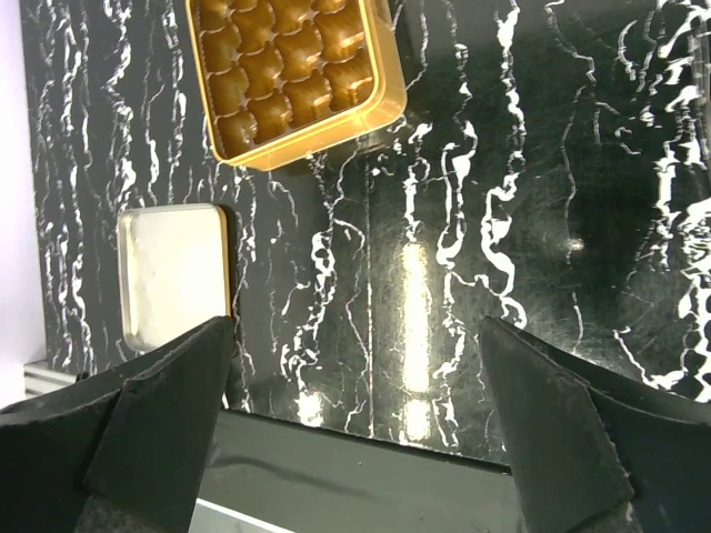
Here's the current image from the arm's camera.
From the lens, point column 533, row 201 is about 34.1 centimetres away.
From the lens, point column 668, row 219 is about 30.1 centimetres away.
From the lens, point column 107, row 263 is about 60.2 centimetres away.
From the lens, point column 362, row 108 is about 34.5 centimetres away.
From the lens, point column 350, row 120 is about 36.2 centimetres away.
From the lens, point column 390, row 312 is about 40.5 centimetres away.
